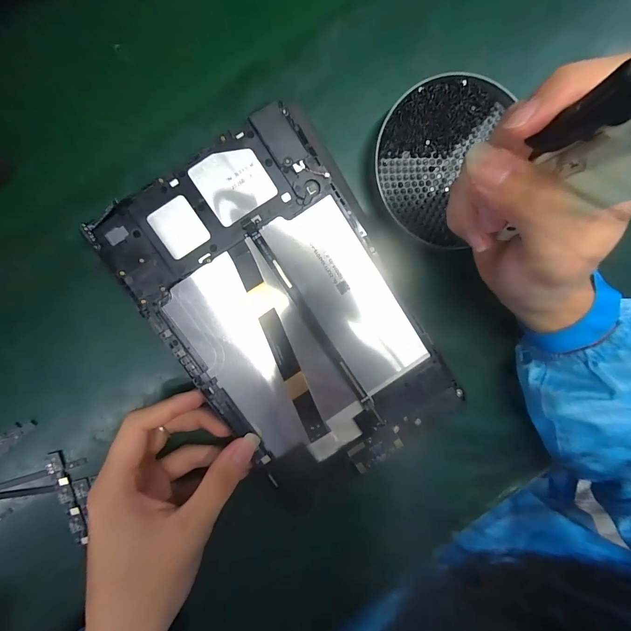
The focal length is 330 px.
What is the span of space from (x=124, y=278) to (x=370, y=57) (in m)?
0.230

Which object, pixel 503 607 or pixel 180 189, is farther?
pixel 503 607

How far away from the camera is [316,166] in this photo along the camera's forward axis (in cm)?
21.4

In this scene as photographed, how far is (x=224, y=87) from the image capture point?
0.235 metres

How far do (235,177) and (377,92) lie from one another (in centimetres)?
12.1

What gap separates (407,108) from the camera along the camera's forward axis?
0.747 feet

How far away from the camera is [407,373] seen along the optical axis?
0.769ft

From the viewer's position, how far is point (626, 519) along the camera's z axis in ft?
0.836

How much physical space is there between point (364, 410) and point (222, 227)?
0.159m

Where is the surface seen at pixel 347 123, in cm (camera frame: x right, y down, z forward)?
(2.3, -13.7, 23.6)

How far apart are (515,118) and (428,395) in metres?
0.173

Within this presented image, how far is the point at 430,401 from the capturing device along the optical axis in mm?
238

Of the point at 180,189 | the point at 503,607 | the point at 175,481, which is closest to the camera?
the point at 180,189

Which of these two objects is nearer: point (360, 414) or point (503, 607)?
point (360, 414)

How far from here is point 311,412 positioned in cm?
23.6

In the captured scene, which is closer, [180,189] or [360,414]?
[180,189]

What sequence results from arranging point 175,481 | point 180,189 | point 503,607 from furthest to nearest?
point 503,607, point 175,481, point 180,189

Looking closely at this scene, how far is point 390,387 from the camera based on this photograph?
23.4cm

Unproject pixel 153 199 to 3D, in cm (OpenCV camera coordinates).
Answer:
(-10.3, -7.3, 20.9)

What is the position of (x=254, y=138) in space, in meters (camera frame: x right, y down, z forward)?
(-0.039, -0.112, 0.209)

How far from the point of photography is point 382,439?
23.7 cm

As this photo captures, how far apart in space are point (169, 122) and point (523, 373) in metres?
0.310

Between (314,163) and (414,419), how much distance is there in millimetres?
190
